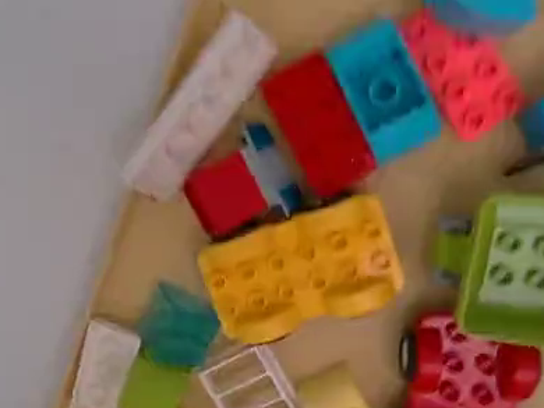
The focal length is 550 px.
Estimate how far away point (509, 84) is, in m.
0.252
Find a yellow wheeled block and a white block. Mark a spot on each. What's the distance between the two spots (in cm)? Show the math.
Yellow wheeled block: at (303, 269), depth: about 27.5 cm
White block: at (201, 103), depth: about 27.4 cm
Gap across the image: about 9.8 cm
Depth gap = 27.5 - 27.4 = 0.1 cm
Distance = sqrt(gap across the image^2 + depth gap^2) = sqrt(9.8^2 + 0.1^2) = 9.8 cm
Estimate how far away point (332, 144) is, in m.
0.262
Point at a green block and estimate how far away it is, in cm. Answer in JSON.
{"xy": [154, 391], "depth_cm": 31.1}
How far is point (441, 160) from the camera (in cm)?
27.6
